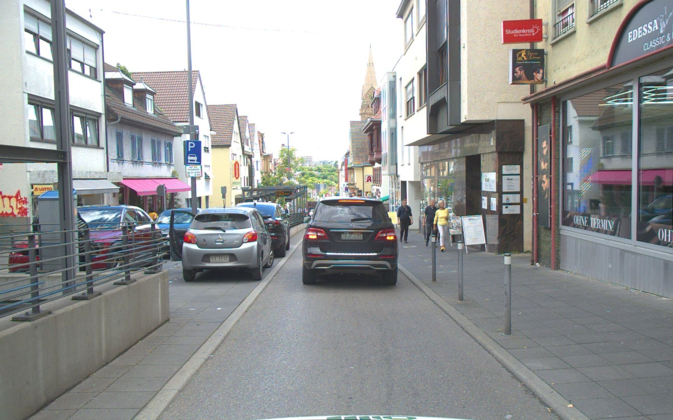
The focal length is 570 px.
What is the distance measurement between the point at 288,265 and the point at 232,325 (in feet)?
25.3

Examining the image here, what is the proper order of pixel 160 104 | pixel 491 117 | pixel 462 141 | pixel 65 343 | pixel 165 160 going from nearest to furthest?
pixel 65 343
pixel 491 117
pixel 462 141
pixel 165 160
pixel 160 104

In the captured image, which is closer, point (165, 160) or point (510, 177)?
point (510, 177)

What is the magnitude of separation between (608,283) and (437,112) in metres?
11.4

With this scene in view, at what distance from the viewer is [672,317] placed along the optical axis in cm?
688

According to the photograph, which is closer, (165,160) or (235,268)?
(235,268)

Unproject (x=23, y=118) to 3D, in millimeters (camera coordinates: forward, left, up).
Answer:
(22956, 12914, 3430)

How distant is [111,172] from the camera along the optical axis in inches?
1246

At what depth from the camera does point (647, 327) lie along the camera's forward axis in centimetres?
656

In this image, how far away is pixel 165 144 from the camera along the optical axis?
4155 centimetres

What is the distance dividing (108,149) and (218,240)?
22309 mm

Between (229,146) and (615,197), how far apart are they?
4185cm

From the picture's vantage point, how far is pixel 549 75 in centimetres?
1223

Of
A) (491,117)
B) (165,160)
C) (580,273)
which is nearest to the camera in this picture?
(580,273)

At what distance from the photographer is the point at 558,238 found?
11717 millimetres

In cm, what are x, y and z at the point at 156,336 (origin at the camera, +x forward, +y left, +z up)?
(666, 218, -146)

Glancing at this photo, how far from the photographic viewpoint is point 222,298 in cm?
934

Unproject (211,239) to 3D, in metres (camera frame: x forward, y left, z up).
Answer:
(11.40, 2.64, -0.64)

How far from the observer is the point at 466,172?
20.1m

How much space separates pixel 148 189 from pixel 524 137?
24.7 metres

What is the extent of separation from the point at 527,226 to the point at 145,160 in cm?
2800

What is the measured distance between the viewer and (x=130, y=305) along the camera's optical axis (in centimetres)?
613

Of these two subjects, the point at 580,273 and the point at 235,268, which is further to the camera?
the point at 235,268
